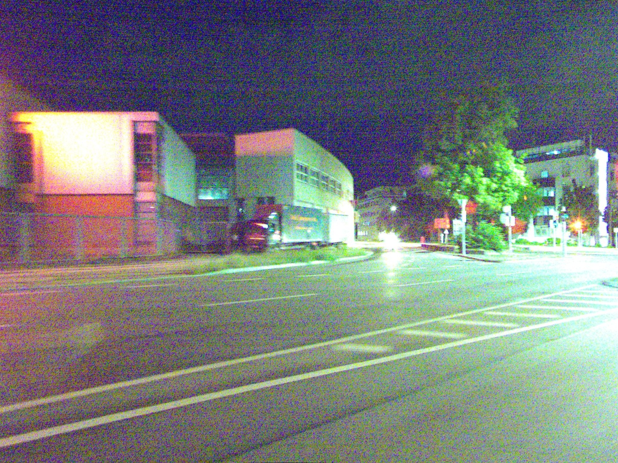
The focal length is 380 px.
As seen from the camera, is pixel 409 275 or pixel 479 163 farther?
pixel 479 163

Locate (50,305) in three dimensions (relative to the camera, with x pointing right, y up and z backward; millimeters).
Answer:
(-5026, -1372, -7162)

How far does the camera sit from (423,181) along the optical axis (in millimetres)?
35858

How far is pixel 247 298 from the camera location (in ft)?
27.2

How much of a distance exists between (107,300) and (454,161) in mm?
31587

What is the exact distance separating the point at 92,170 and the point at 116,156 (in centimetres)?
186

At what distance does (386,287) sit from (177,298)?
18.4 feet

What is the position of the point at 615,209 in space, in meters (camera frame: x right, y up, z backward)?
(56.13, 3.92, -72.54)

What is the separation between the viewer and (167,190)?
28.7 m

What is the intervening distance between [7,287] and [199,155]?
33.0m

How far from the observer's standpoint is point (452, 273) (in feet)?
47.0

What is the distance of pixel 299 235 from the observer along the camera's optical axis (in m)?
31.7

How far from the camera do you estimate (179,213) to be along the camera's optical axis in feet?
108

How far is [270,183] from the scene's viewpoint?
38096 mm

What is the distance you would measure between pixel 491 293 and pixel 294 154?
3024cm

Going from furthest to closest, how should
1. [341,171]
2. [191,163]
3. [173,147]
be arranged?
[341,171]
[191,163]
[173,147]

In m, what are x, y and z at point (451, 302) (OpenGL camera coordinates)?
(3.07, -1.49, -8.39)

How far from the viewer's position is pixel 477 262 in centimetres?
2016

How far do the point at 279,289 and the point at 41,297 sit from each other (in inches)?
208

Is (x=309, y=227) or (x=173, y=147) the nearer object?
(x=173, y=147)

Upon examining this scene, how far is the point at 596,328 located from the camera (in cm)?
640

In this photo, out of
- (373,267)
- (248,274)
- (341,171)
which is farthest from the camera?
(341,171)

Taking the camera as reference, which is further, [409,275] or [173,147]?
[173,147]
